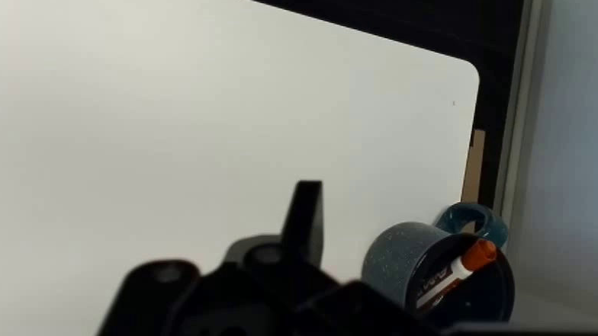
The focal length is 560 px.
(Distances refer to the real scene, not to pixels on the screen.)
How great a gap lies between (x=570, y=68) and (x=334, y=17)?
0.609m

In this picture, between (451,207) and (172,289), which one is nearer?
(172,289)

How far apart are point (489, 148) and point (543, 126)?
156 mm

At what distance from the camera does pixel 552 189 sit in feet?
4.387

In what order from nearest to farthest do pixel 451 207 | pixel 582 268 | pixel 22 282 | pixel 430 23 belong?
pixel 22 282 → pixel 451 207 → pixel 582 268 → pixel 430 23

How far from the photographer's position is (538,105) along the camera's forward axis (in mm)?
1427

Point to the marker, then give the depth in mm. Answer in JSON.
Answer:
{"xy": [457, 275], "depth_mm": 443}

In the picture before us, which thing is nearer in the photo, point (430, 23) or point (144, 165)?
point (144, 165)

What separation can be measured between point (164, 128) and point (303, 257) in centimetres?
34.2

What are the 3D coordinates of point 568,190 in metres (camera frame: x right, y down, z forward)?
(0.649, 0.055, 1.289)

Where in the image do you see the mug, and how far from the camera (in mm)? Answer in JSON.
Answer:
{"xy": [396, 255], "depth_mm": 458}

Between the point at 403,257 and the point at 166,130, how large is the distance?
0.211 metres

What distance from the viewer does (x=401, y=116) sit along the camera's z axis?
0.511 meters

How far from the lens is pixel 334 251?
1.632 feet

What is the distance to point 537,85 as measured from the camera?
1.437 meters

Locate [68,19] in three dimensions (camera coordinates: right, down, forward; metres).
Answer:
(-0.164, -0.107, 0.419)

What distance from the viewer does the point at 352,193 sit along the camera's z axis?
0.499 meters

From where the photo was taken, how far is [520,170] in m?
1.460

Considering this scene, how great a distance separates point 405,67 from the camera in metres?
0.509
